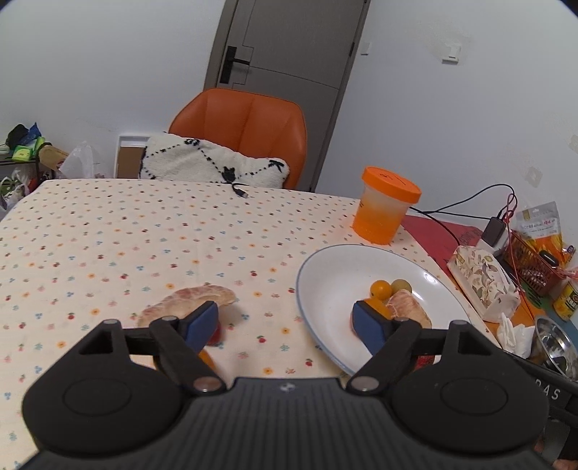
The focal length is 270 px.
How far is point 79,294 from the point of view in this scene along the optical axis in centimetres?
19.3

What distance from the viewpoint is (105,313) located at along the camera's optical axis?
0.190 metres

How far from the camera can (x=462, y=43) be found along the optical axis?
679 mm

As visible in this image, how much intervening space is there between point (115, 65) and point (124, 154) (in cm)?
55.5

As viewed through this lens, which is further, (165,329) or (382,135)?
(382,135)

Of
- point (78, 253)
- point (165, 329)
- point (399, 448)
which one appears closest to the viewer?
point (399, 448)

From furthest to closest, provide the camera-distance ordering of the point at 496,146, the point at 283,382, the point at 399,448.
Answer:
1. the point at 496,146
2. the point at 283,382
3. the point at 399,448

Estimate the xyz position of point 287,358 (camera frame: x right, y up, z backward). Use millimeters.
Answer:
(1, -97, -209)

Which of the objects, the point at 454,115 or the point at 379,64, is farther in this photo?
the point at 379,64

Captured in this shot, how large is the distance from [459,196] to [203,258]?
0.933m

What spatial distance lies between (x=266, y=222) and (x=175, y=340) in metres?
0.316

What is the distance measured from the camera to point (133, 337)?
0.284 feet

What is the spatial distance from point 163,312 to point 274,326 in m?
0.099

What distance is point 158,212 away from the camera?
34.3 centimetres

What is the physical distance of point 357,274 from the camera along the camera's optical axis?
30.7 centimetres

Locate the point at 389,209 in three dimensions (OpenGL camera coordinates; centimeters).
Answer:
(15.8, 5.0, -39.0)

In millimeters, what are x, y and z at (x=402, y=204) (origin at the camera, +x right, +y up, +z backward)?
(177, 57, -382)

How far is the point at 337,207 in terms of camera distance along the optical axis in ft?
1.674

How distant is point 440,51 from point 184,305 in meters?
1.288

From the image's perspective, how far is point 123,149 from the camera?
1.270 m

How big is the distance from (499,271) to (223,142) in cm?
84.8

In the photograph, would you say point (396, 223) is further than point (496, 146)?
No

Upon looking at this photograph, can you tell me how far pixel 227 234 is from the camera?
0.339 metres
